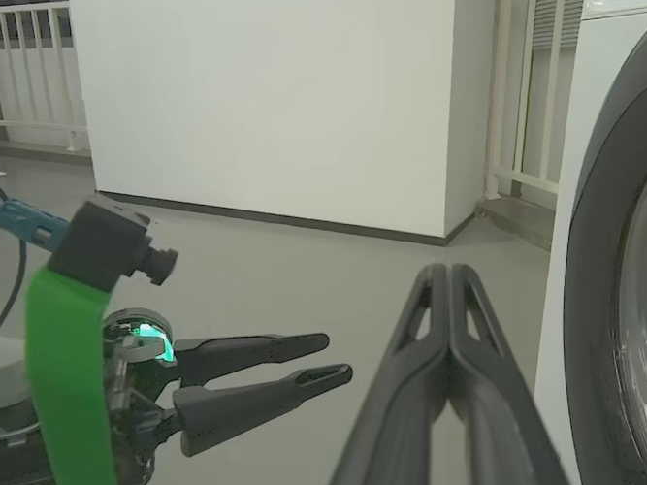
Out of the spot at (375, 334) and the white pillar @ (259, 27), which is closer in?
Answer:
The spot at (375, 334).
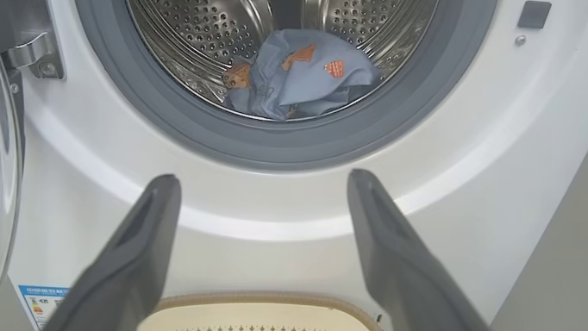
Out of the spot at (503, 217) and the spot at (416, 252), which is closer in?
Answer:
The spot at (416, 252).
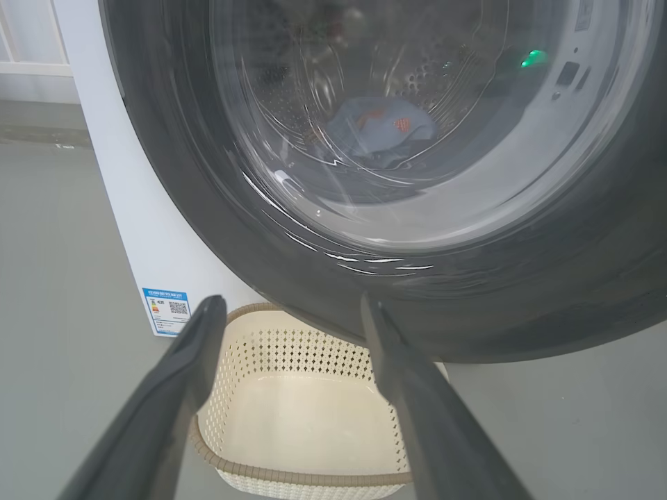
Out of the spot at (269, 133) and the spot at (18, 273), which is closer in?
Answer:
The spot at (269, 133).
